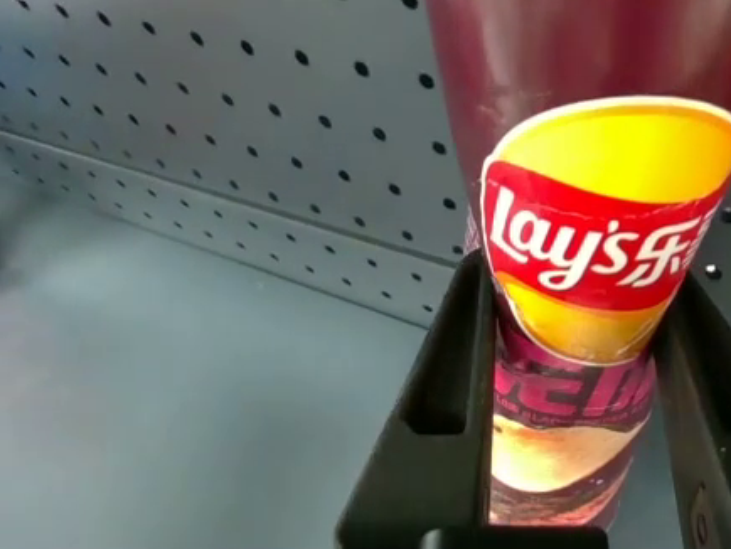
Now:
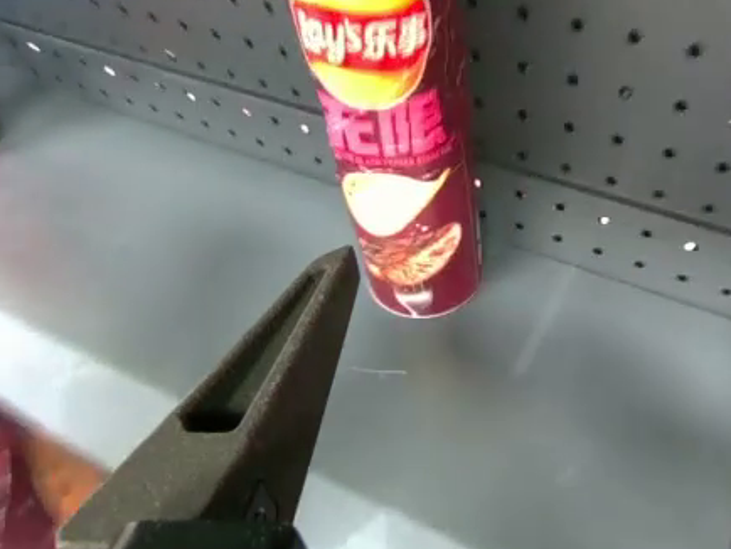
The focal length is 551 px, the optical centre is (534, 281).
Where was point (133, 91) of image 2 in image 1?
[154, 207]
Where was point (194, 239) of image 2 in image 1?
[237, 414]
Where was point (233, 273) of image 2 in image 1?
[291, 469]
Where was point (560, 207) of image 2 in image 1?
out of view
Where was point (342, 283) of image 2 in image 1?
on the gripper
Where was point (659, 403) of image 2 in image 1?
out of view
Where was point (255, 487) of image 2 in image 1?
on the gripper
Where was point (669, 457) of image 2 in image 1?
out of view
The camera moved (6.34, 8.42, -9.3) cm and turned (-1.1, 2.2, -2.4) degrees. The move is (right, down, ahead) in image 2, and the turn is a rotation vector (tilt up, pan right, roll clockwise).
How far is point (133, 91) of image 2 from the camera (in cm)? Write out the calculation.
Same point in image 1: (154, 207)
Lens distortion: small
Corrected for the turn = (154, 207) rotated by (1.1, -2.2, 2.4) degrees = (124, 177)
Parallax in y = 177 - 91 = 86 px
Pixels from centre = 177 - 281 = -104 px
Depth = (focal length × move down - pixels from centre × move ahead) / parallax = (551 × 8.42 - (-104) × (-9.3)) / 86 = (4639.42 - 967.2) / 86 = 3672.22 / 86 = 42.7 cm
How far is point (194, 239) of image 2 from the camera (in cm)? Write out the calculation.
Same point in image 1: (237, 414)
Lens distortion: small
Corrected for the turn = (237, 414) rotated by (1.1, -2.2, 2.4) degrees = (205, 392)
Parallax in y = 392 - 239 = 153 px
Pixels from centre = 392 - 281 = 111 px
Depth = (focal length × move down - pixels from centre × move ahead) / parallax = (551 × 8.42 - 111 × (-9.3)) / 153 = (4639.42 - (-1032.3)) / 153 = 5671.72 / 153 = 37.1 cm
